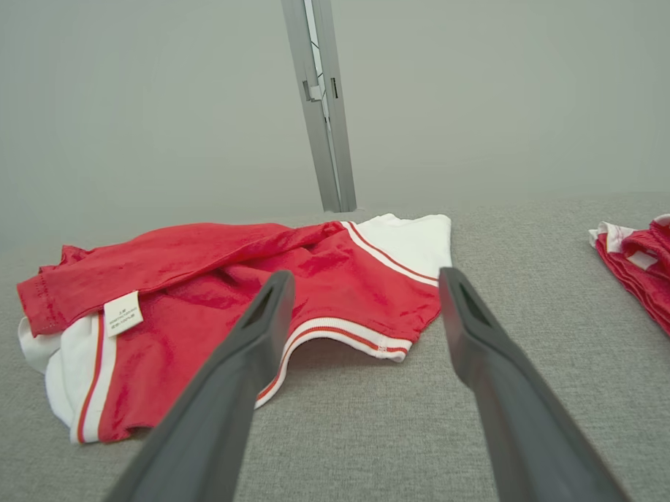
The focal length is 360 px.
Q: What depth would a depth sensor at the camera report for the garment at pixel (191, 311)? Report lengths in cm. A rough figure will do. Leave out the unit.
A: 28
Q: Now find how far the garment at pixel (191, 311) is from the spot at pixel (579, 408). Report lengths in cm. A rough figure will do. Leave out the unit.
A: 26
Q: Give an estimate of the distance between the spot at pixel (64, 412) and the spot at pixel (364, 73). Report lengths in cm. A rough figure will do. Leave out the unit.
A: 63
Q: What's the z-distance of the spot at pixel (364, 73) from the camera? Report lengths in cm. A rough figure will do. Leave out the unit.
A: 64
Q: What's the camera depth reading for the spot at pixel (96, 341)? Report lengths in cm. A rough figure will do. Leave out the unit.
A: 26
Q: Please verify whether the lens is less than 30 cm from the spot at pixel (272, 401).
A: yes
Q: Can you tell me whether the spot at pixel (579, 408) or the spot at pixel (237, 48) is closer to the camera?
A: spot at pixel (579, 408)
